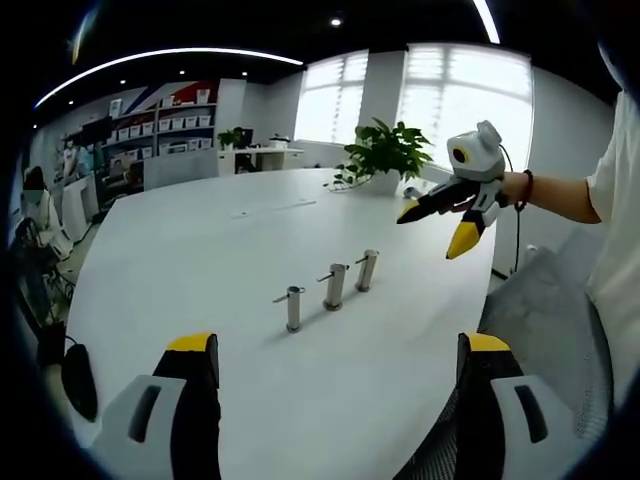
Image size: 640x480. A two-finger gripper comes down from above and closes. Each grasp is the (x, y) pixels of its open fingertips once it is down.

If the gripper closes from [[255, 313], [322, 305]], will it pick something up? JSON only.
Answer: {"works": true}

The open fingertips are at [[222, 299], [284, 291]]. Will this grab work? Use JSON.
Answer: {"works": false, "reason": "misses"}

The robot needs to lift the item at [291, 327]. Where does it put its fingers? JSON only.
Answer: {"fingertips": [[283, 303], [303, 316]]}

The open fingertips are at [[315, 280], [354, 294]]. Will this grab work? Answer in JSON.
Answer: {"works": true}

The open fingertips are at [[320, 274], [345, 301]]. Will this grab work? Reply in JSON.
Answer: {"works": true}

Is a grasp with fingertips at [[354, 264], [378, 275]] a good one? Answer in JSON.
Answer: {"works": true}

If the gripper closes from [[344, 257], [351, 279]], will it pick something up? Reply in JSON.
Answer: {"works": false, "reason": "misses"}

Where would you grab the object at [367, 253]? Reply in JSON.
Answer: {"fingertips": [[352, 266], [379, 273]]}

